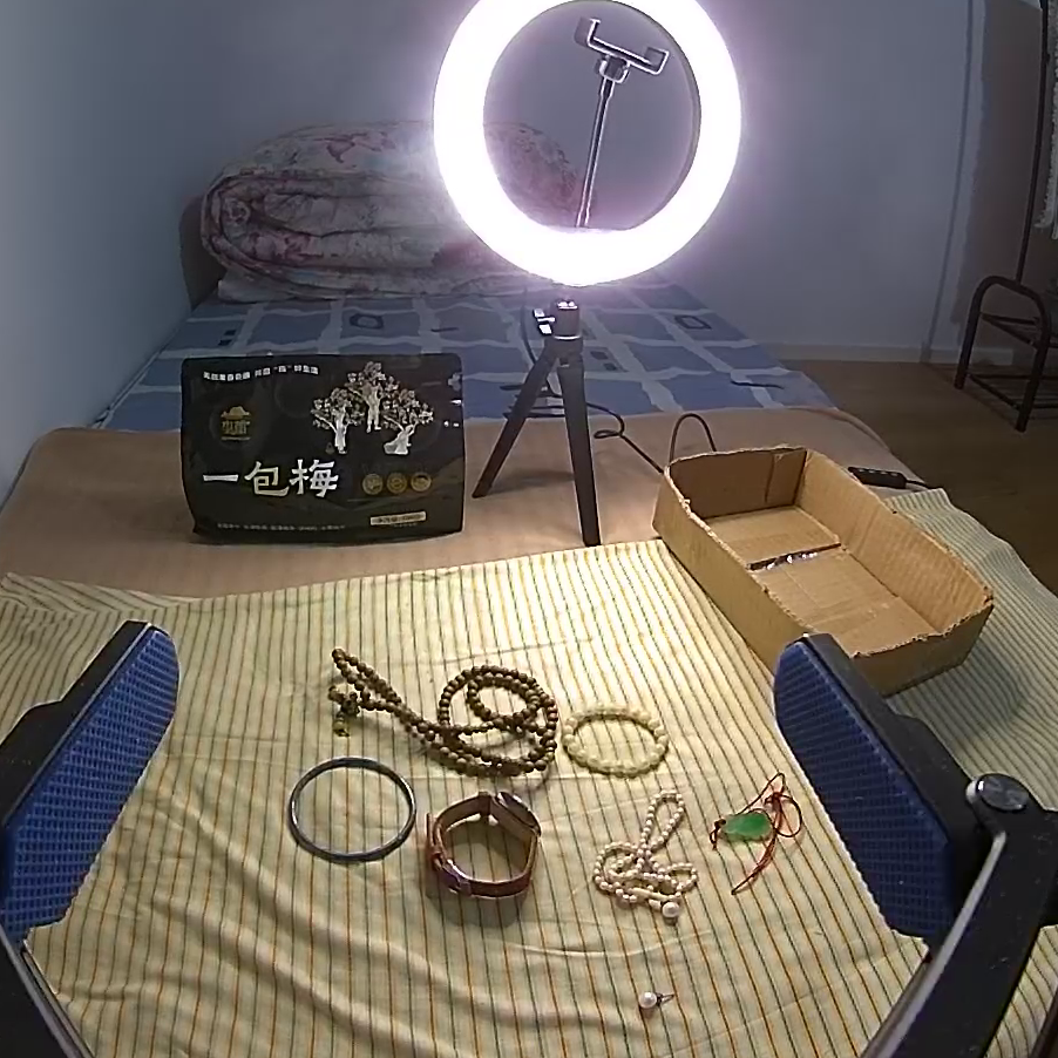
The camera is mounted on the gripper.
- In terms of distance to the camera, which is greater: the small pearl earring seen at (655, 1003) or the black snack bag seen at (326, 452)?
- the black snack bag
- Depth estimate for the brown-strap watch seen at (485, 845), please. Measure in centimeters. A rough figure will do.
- 34 cm
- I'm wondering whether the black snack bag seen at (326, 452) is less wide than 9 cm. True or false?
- false
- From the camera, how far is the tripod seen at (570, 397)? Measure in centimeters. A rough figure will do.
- 60 cm
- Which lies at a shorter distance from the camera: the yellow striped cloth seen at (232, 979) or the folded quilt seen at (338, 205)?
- the yellow striped cloth
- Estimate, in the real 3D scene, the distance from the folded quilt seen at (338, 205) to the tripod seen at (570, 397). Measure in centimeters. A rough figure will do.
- 83 cm
